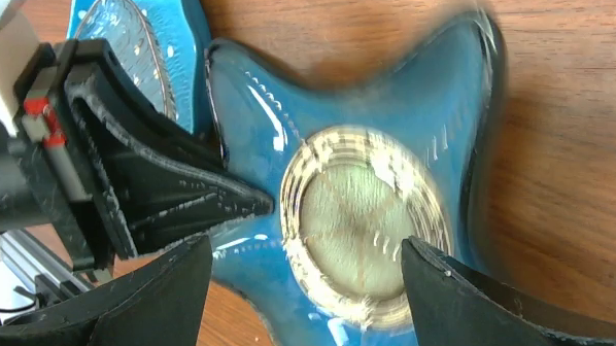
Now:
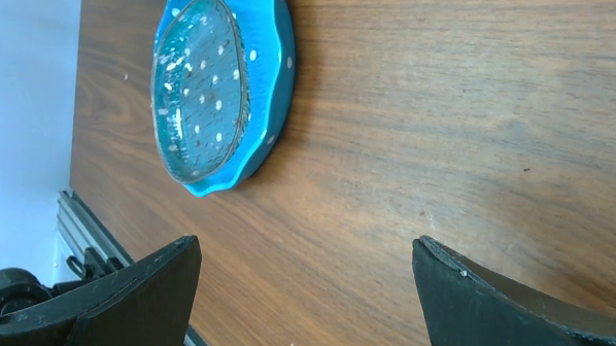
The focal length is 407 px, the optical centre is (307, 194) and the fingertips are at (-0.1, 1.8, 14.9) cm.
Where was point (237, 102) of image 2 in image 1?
[162, 102]
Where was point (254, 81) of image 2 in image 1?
[176, 79]
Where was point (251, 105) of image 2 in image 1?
[177, 104]
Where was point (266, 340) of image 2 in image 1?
[231, 339]
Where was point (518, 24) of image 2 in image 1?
out of view
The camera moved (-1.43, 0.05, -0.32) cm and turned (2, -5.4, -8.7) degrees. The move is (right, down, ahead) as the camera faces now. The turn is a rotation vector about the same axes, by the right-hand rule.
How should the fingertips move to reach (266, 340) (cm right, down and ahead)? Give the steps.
In image 1: (231, 339)
Lens distortion: small
Without the rotation = (231, 339) rotated by (-2, 5.4, 8.7) degrees = (247, 342)
Parallax in x = 247 - 266 = -19 px
Pixels from centre = 247 - 307 = -60 px
Depth = (focal length * move right - pixels from centre * move ahead) / parallax = (407 * (-1.43) - (-60) * (-0.32)) / (-19) = (-582.01 - 19.2) / (-19) = -601.21 / (-19) = 31.6 cm
Right of the camera = (x - centre x) * depth / focal length = (266 - 307) * 31.6 / 407 = -3.2 cm
Down from the camera = (y - centre y) * depth / focal length = (340 - 194) * 31.6 / 407 = 11.3 cm
From the fingertips = (right, down, depth) - fingertips = (-3.2, 11.3, 31.6) - (-0.1, 1.8, 14.9) = (-3.1, 9.5, 16.7) cm
Would closing now pinch that exact spot? no
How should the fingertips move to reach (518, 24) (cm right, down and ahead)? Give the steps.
In image 1: out of view, so can't triangulate
Depth by eye ~ 17.9 cm
Right of the camera ~ 9.4 cm
Down from the camera ~ -7.6 cm
From the fingertips = (right, down, depth) - fingertips = (9.4, -7.6, 17.9) - (-0.1, 1.8, 14.9) = (9.5, -9.4, 3.0) cm
Would closing now pinch that exact spot? no
